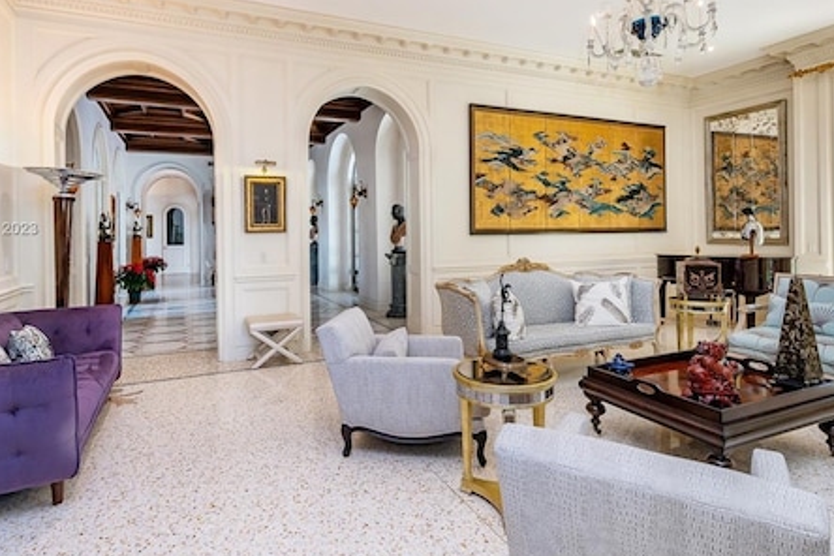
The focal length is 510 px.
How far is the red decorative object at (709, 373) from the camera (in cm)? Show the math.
Opposite edges: (713, 340), (713, 405)
True size ≈ 34.3 cm
Size in pixels = 405 - 340 = 65 px
Distance = focal length × true size / size in pixels = 510 × 34.3 / 65 = 269.1 cm
